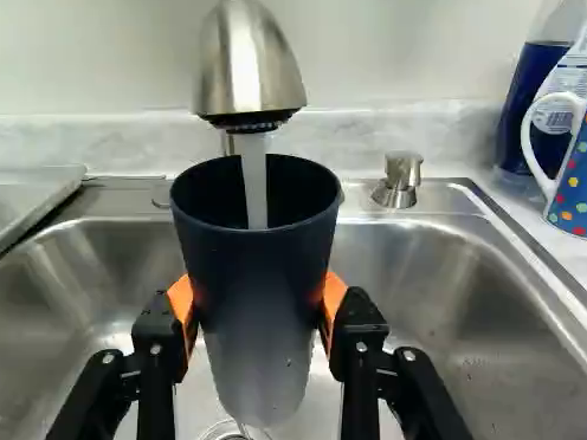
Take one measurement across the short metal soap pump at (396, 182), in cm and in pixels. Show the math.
Real size ≈ 6.7 cm
Opposite edges: (392, 207), (402, 151)
Apparent size = √((402 − 392)² + (207 − 151)²) = 57 px
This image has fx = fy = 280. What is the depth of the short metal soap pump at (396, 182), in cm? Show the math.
Distance = focal length × real size / apparent size = 280 × 6.7 / 57 = 32.9 cm
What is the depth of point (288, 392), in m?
0.150
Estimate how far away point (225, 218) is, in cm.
15.0
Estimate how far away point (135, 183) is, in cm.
44.3
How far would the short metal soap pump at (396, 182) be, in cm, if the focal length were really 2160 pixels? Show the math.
Distance = focal length × real size / apparent size = 2160 × 6.7 / 57 = 253.9 cm
